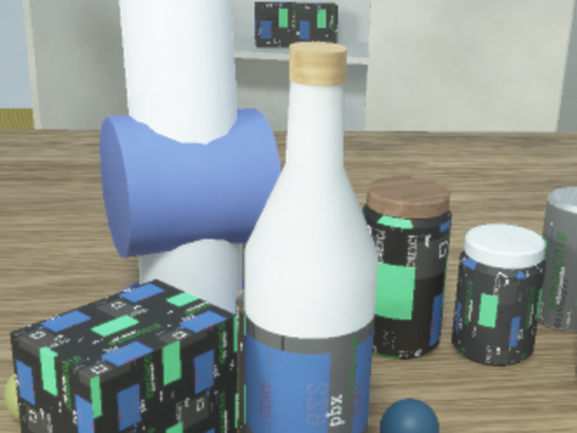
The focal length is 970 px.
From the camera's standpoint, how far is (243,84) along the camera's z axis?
229.8 centimetres

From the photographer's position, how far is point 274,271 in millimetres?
525

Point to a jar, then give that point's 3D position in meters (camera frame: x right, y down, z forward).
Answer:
[499, 294], at (0.172, 0.063, 0.779)

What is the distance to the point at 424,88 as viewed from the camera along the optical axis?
2.09 meters

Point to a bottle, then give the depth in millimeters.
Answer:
(309, 327), 529 millimeters

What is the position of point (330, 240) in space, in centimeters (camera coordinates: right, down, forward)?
(2.2, 1.3, 52.1)

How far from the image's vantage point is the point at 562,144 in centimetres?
145.6

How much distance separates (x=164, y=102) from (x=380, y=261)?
0.21 metres

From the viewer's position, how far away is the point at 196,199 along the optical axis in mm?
741

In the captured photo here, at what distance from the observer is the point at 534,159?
137.6 centimetres

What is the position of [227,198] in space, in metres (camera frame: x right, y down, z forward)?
(-0.046, -0.014, 0.749)

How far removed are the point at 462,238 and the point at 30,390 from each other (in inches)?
25.95

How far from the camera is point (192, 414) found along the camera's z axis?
0.53m

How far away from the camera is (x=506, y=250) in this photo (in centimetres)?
77.3
